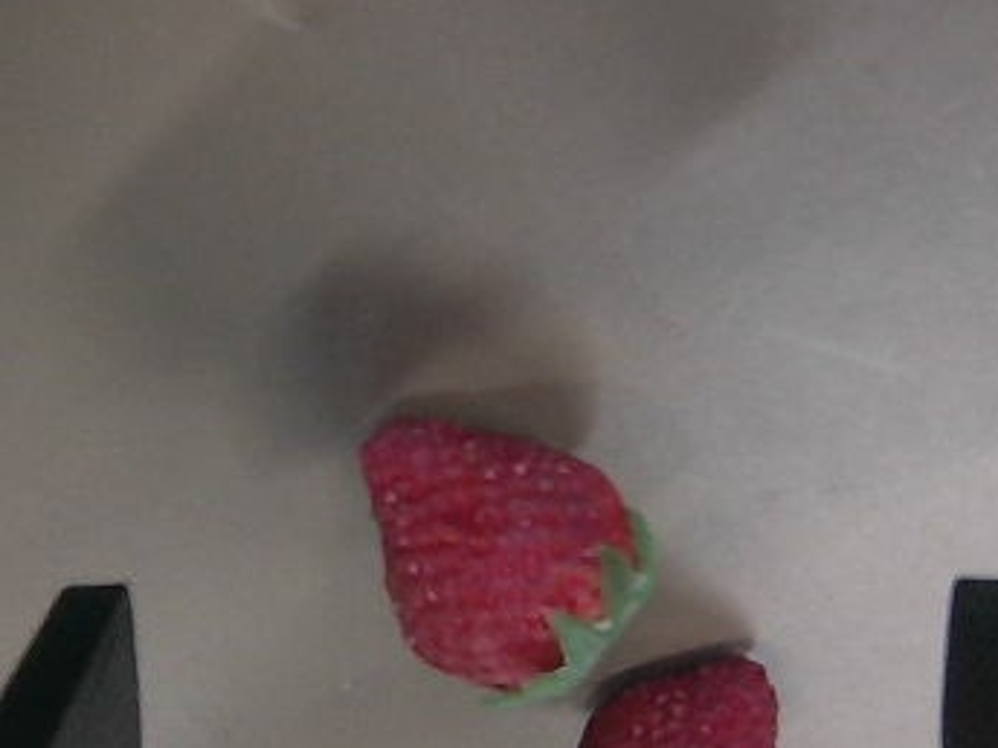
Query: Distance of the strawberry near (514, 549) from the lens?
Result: around 18.0 cm
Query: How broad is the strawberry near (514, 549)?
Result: around 3.8 cm
